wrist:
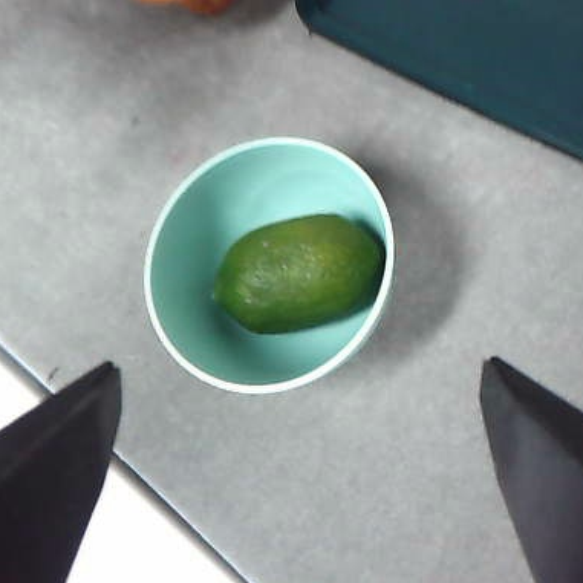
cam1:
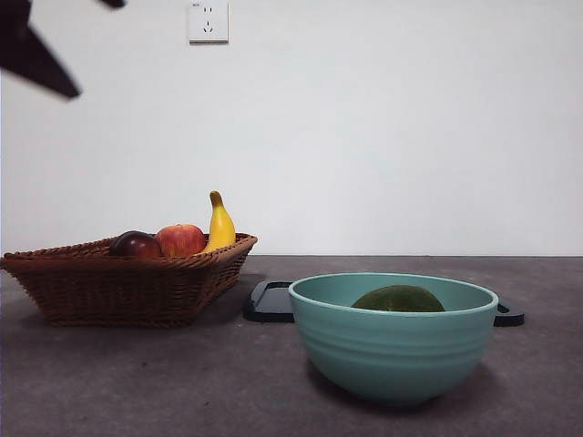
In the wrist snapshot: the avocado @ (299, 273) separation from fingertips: 18.6 cm
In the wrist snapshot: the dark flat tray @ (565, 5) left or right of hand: Right
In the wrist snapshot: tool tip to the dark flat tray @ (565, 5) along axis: 27.6 cm
